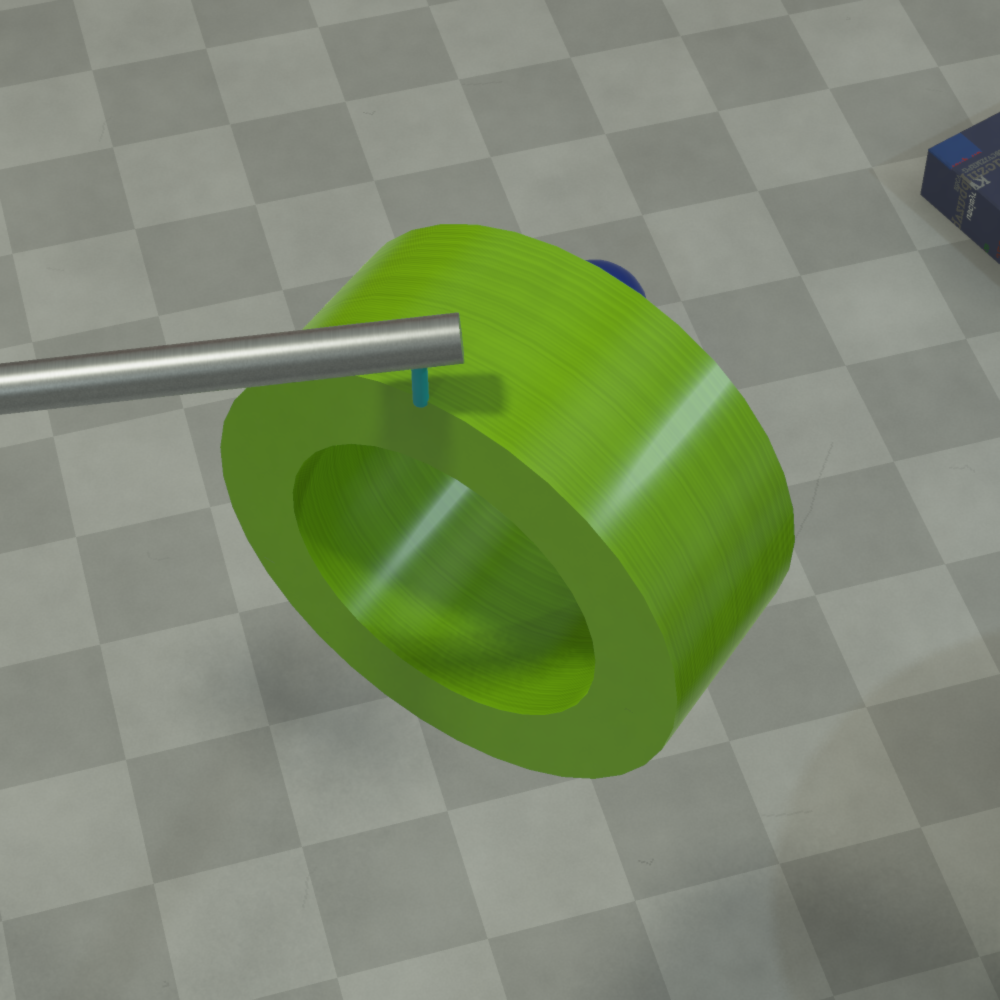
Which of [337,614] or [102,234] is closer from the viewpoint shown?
[337,614]

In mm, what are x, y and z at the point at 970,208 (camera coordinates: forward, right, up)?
(997, 192, 119)

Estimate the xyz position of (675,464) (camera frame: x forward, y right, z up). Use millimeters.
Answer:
(475, 34, 7)

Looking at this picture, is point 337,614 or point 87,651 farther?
point 87,651

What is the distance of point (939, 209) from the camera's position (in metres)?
1.016

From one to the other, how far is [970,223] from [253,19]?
0.334 m

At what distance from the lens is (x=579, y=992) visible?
0.795 m

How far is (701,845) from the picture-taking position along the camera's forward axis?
82.9 centimetres

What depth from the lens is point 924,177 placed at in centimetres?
101.5

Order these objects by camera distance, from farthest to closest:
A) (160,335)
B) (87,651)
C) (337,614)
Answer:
(160,335)
(87,651)
(337,614)

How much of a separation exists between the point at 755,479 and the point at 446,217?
545 millimetres

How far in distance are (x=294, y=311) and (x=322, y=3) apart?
0.622ft

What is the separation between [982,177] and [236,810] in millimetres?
402

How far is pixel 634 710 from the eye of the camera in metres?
0.498

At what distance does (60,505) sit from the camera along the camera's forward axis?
3.028ft

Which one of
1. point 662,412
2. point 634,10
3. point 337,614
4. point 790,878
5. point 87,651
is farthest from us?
point 634,10

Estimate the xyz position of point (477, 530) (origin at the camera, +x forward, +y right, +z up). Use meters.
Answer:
(0.560, -0.005, -0.007)

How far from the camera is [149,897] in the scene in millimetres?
818

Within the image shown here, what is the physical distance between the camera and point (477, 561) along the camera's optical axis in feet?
1.825

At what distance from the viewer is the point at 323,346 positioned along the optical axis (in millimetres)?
448

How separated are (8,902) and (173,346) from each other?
1.358 ft

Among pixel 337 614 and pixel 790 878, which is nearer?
pixel 337 614
